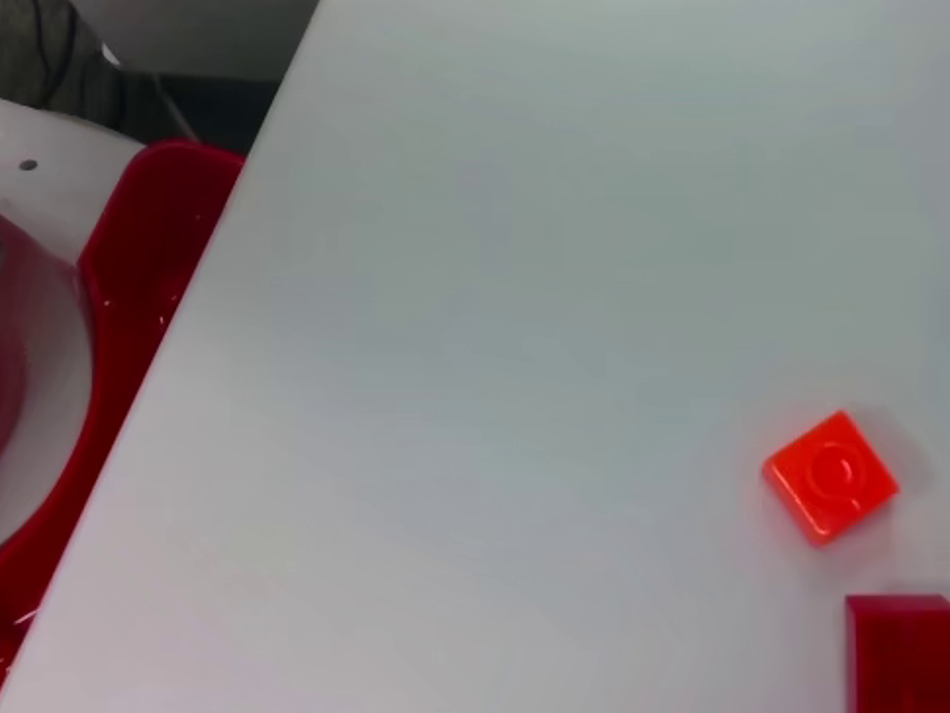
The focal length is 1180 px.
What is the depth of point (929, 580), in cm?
18.4
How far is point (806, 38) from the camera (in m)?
0.216
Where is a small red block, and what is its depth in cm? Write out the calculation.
Pixel: (829, 476)
Edges: (801, 437), (858, 519)
Apparent size = √((858 − 801)² + (519 − 437)²) = 100 px
Physical size ≈ 1.5 cm
Distance = focal length × physical size / apparent size = 1180 × 1.5 / 100 = 17.7 cm
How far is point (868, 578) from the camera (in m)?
0.185
